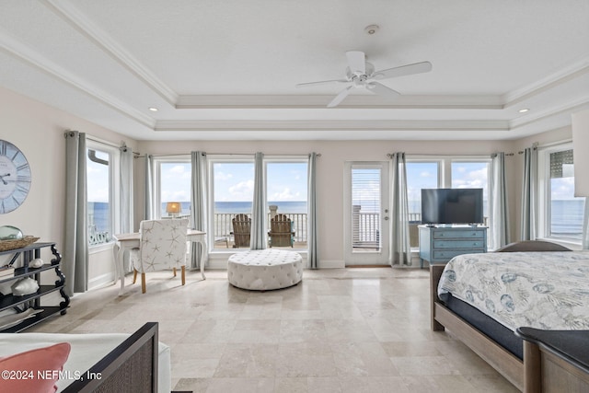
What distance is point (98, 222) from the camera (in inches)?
173

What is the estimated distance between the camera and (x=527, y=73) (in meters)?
3.09

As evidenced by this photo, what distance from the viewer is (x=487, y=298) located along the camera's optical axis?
202cm

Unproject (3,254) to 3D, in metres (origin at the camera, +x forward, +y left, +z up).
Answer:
(2.51, 2.62, -0.52)

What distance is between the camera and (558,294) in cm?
161

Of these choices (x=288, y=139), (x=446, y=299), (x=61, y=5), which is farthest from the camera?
(x=288, y=139)

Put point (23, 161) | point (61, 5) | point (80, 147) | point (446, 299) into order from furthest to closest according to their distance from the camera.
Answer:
point (80, 147), point (23, 161), point (446, 299), point (61, 5)

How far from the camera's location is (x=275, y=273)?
392 cm

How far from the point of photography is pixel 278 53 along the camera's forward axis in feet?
8.83

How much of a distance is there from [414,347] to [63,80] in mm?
4139

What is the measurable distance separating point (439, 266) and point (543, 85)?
2573 mm

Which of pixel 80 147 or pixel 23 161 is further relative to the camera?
pixel 80 147

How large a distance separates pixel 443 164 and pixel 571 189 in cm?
189

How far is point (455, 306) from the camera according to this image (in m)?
2.49

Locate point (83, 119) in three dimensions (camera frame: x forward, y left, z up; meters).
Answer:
(3.90, 2.95, 1.08)

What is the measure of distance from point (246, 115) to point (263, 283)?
2.43 m

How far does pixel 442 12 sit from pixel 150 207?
16.7ft

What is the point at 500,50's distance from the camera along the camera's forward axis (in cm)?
263

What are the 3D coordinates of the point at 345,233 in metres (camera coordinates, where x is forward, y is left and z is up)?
(5.35, -0.98, -0.71)

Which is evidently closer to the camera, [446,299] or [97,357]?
[97,357]

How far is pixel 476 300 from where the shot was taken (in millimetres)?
2150

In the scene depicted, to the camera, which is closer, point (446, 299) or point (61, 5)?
point (61, 5)

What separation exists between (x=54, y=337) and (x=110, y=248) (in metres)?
3.76
